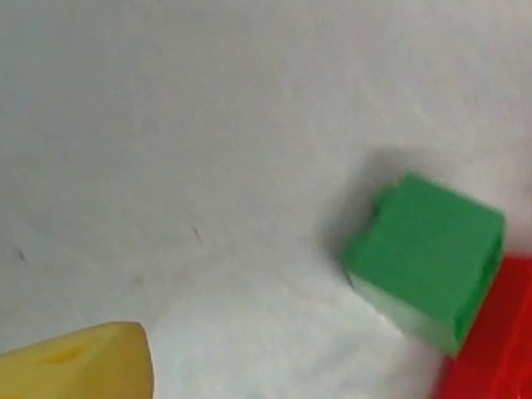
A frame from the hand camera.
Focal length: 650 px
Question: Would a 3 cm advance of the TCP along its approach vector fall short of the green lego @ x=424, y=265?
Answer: yes

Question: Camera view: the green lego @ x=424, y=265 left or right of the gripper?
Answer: right

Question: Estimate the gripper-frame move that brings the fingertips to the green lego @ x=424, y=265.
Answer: 1.5 cm right, 2.9 cm down, 5.7 cm forward

